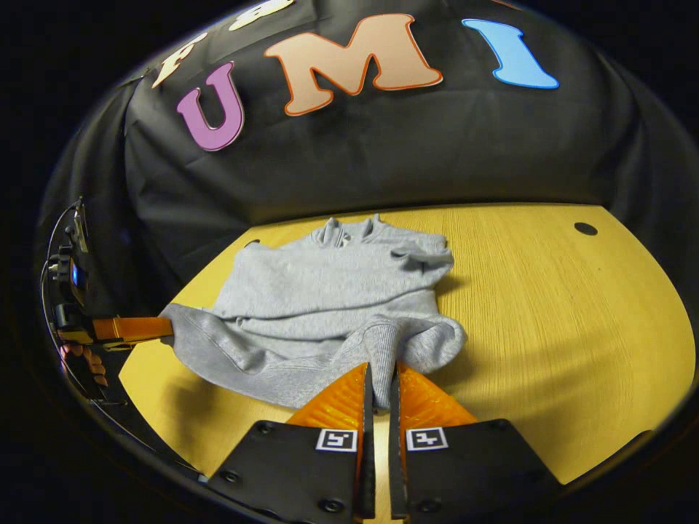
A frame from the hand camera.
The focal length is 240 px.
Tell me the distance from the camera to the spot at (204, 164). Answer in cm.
58.7

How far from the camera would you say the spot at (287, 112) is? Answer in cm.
45.3

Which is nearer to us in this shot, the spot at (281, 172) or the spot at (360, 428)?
spot at (360, 428)

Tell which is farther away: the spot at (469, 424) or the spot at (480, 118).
spot at (480, 118)

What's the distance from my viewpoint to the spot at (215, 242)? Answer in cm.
76.0

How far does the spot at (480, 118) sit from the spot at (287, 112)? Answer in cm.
45.2

